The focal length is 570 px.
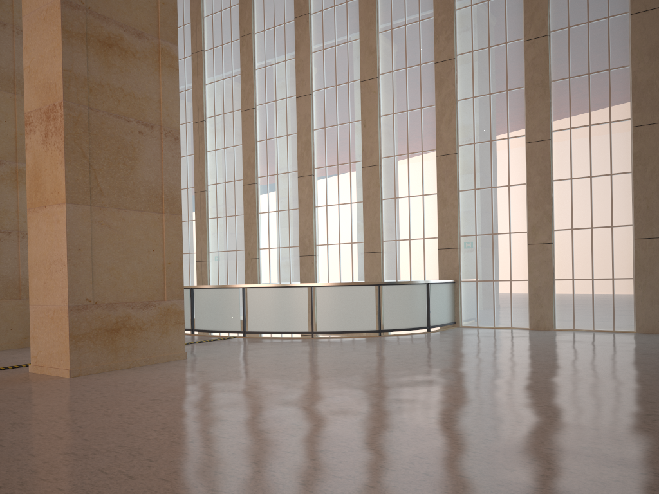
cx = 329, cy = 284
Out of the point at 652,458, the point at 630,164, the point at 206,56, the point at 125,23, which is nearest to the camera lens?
the point at 652,458

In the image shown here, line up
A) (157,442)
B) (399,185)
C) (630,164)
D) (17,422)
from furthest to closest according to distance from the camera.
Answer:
1. (399,185)
2. (630,164)
3. (17,422)
4. (157,442)

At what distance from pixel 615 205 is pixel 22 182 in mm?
18523

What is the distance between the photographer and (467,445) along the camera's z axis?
6.30m

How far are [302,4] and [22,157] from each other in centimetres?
1390

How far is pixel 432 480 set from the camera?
17.1 feet

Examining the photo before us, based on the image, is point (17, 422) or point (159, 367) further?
point (159, 367)

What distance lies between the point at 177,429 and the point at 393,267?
53.6ft

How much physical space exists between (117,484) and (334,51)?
22.3m

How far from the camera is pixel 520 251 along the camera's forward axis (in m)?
19.9

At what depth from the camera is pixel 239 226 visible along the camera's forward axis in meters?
27.4

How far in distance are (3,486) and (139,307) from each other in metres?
7.81

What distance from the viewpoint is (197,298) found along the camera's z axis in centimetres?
2011

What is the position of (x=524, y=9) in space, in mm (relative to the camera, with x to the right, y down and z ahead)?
(6711, -9431, 19567)

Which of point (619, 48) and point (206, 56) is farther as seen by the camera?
point (206, 56)

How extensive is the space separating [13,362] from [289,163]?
1502 cm

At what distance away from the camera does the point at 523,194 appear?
65.1 ft

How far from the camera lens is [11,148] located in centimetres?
1709

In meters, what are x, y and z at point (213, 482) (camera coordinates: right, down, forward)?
(-1.08, 1.84, 5.29)

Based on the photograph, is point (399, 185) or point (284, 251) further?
point (284, 251)

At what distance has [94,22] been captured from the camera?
39.6 feet

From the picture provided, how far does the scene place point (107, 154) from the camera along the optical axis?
12285mm

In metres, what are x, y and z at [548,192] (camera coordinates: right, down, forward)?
(7.40, -3.10, 19.24)
